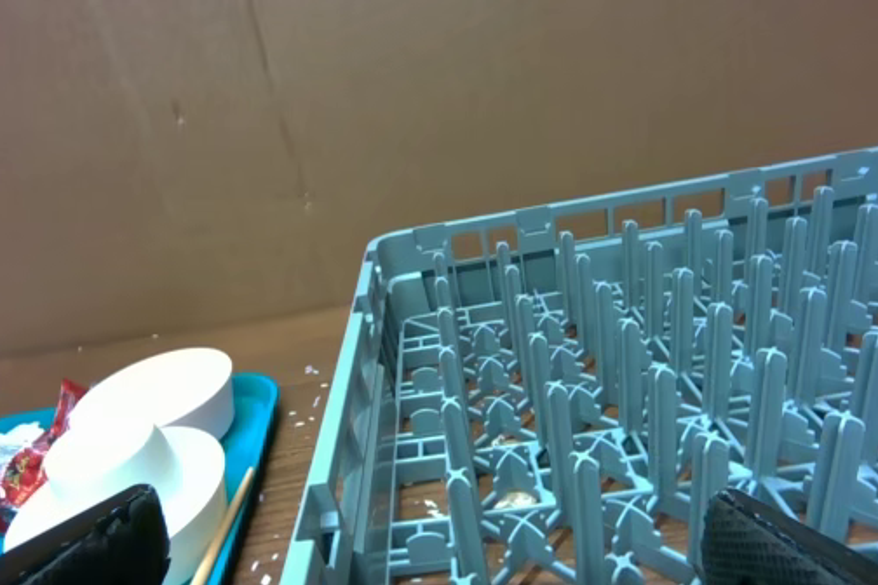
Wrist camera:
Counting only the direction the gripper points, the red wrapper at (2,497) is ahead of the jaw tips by 221 millimetres.
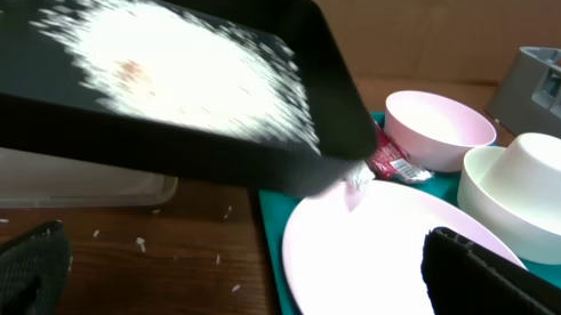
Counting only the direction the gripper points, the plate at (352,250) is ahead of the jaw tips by 145 millimetres.
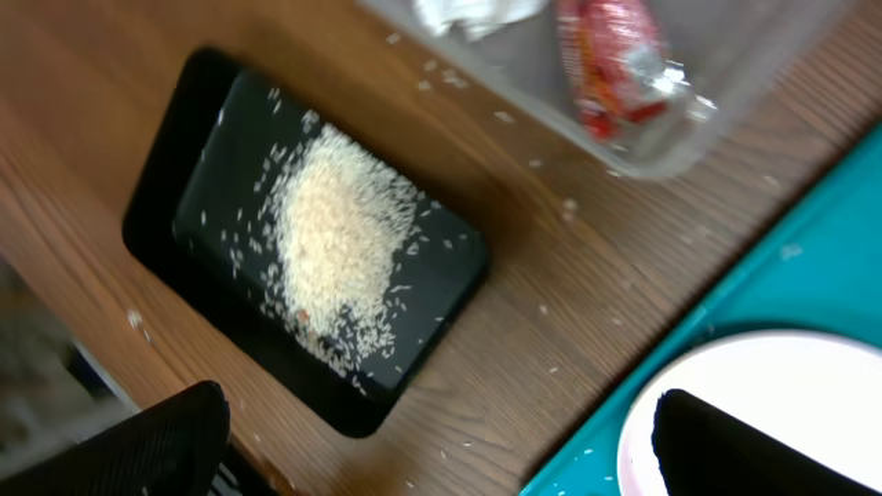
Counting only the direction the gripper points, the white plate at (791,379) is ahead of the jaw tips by 131 millimetres.
